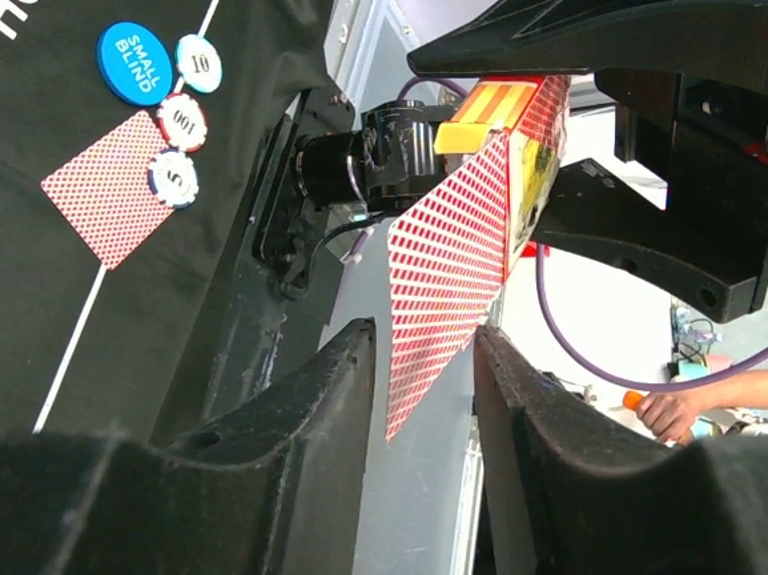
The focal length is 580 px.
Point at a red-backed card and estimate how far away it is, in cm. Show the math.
Pixel: (97, 188)
Edge pixels: (92, 146), (154, 229)
Apparent size = √((154 - 92)² + (229 - 146)²) = 104 px
Actual size ≈ 6.1 cm
Depth = focal length · actual size / apparent size = 580 · 6.1 / 104 = 34.0 cm
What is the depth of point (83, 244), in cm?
32.7
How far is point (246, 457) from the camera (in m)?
0.065
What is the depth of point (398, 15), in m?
0.685
